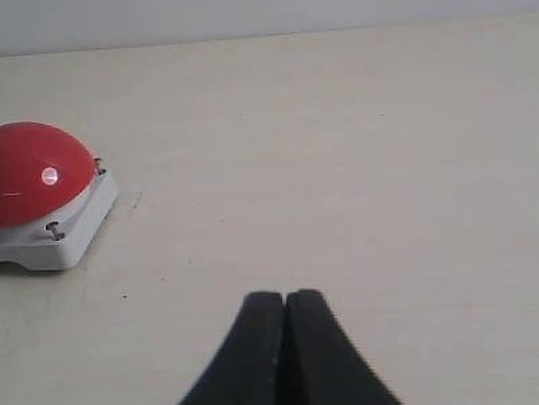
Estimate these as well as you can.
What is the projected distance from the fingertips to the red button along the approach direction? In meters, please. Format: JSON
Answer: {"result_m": 0.262}
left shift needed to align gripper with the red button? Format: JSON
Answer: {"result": true}
